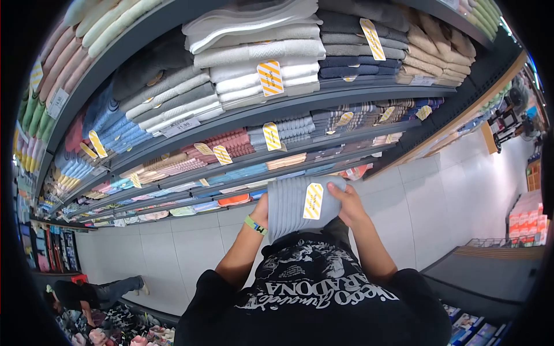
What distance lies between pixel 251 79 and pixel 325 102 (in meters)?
0.213

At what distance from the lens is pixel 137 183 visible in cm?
50.8

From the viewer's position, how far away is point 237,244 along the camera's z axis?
40.0 centimetres

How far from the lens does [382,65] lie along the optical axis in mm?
286

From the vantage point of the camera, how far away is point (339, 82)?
1.088 ft

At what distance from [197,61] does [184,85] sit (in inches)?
2.57

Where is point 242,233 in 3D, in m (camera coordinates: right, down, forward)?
(-0.102, 0.145, 0.410)

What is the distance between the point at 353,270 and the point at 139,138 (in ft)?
1.942

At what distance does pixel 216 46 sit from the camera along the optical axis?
198 millimetres

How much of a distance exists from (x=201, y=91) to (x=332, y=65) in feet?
0.823

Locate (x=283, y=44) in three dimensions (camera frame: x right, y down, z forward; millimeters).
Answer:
(0, -198, 219)

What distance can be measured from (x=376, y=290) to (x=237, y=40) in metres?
0.447

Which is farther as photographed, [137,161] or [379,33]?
[137,161]

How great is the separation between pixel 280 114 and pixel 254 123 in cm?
7.5

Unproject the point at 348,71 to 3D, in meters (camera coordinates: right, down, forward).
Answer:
(0.133, -0.212, 0.306)

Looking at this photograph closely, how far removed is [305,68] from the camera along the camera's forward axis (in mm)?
283

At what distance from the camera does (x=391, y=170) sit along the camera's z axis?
139.1 centimetres

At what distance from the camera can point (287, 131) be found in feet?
1.620

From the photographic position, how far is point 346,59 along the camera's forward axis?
0.278 m

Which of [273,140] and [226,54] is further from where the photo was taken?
[273,140]

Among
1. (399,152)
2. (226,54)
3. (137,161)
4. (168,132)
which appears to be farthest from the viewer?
(399,152)

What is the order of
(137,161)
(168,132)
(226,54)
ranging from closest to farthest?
1. (226,54)
2. (168,132)
3. (137,161)

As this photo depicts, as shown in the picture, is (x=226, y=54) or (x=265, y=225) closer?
(x=226, y=54)
